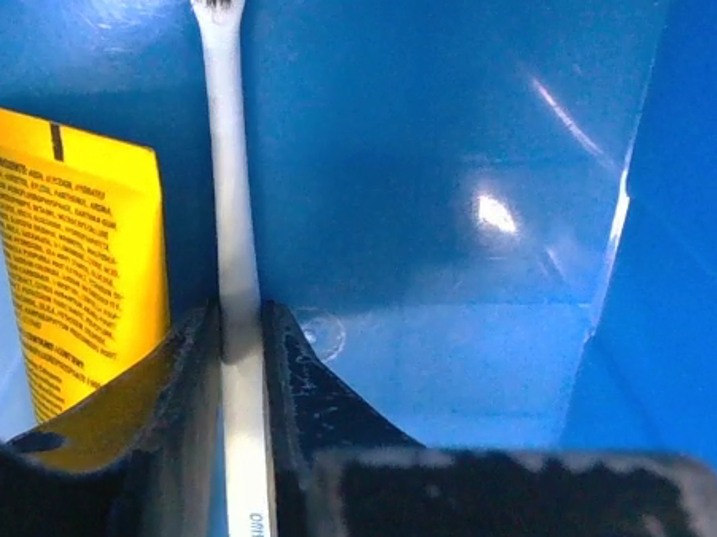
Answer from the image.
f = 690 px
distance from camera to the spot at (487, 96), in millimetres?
133 mm
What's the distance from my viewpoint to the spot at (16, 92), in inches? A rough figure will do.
5 in
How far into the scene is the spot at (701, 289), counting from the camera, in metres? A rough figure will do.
0.13 m
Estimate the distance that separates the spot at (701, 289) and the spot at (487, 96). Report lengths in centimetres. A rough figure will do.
5 cm
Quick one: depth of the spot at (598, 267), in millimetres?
157 mm
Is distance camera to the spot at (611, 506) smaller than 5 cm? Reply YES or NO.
YES
